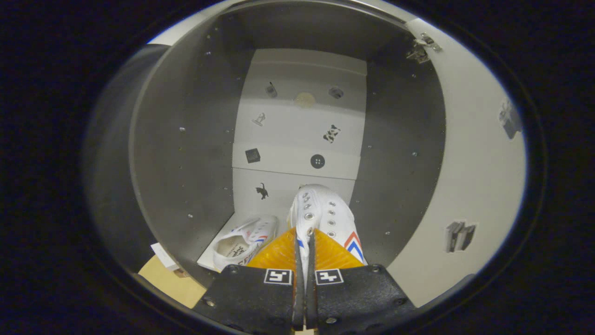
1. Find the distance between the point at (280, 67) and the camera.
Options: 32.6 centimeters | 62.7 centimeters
32.6 centimeters
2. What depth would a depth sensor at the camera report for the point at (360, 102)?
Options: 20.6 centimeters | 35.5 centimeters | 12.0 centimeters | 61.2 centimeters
35.5 centimeters
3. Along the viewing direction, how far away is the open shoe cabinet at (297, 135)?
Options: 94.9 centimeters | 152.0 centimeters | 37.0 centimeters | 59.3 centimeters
37.0 centimeters
